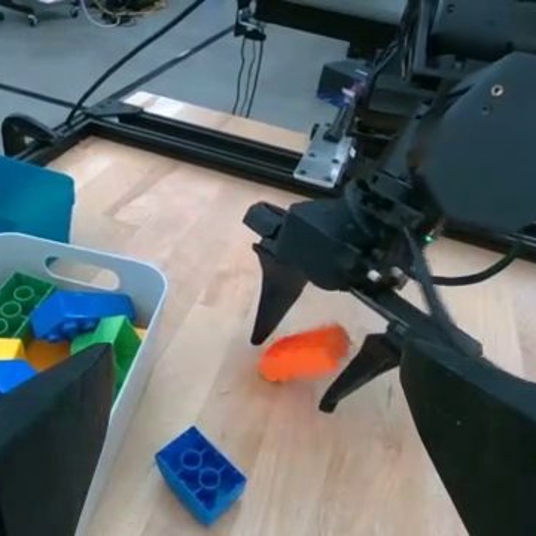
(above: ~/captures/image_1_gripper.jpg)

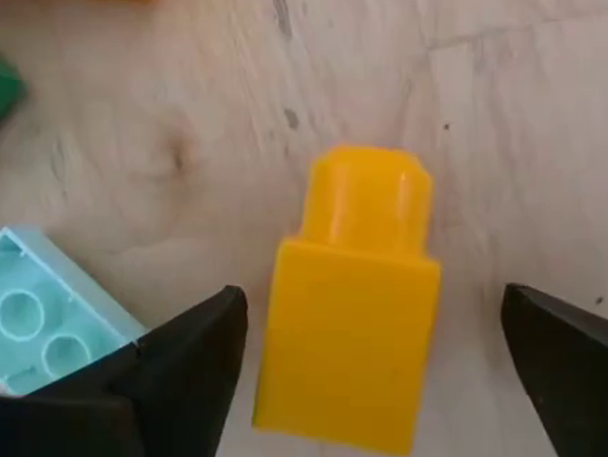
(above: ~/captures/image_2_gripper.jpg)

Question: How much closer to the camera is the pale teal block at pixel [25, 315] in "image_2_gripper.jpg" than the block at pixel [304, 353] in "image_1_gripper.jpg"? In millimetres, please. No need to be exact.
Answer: 227 millimeters

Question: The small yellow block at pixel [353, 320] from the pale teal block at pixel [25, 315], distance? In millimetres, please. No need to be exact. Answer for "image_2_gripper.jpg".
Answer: About 91 millimeters

